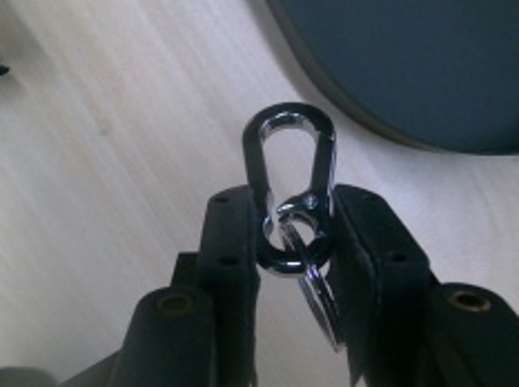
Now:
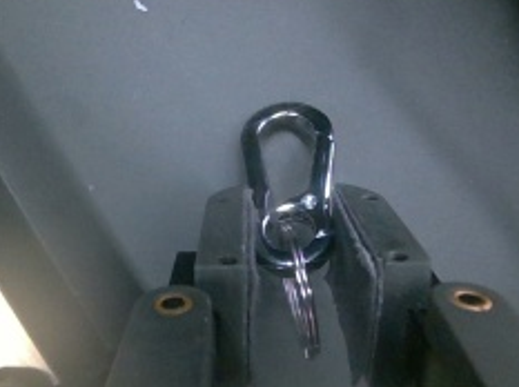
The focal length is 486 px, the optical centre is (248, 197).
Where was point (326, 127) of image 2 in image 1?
moved
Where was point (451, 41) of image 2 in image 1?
out of view
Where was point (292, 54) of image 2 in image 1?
out of view
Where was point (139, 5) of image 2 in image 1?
out of view
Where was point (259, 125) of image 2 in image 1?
moved
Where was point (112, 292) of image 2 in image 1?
out of view
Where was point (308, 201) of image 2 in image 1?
moved
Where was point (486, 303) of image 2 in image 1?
on the gripper
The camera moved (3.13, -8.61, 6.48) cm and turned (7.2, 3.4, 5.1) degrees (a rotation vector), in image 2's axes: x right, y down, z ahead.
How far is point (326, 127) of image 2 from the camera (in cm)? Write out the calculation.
Match in image 1: it moved, so can't triangulate
Depth ≈ 12.1 cm
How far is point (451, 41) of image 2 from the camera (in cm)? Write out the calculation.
Match in image 1: out of view, so can't triangulate
Depth ≈ 13.3 cm
